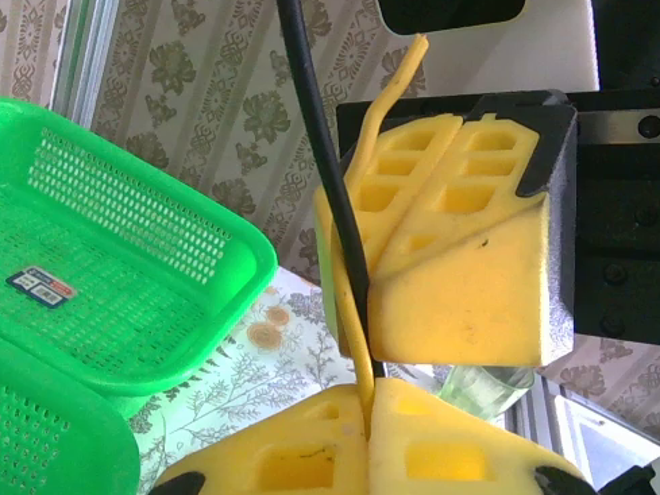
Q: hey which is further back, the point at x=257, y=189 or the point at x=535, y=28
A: It would be the point at x=257, y=189.
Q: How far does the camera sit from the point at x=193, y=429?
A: It's 470 mm away.
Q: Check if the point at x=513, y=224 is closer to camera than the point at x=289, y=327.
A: yes
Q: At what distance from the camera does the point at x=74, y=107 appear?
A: 725 mm, roughly.
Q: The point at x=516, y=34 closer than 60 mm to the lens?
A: no
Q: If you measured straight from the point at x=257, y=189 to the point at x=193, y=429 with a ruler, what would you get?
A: Around 359 mm, point to point.
